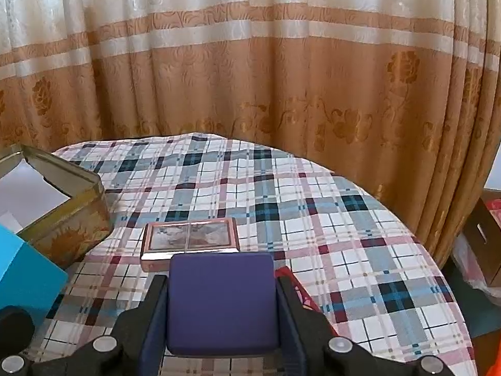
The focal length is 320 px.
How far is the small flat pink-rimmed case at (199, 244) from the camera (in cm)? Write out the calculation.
Actual size ~ 7.2 cm
Edge pixels: (140, 248), (238, 242)
Apparent size = sqrt((238 - 140)**2 + (248 - 242)**2) = 98 px
Depth = focal length * actual size / apparent size = 320 * 7.2 / 98 = 23.5 cm
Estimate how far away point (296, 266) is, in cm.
21.8
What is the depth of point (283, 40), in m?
0.50
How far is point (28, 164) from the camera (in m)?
0.34
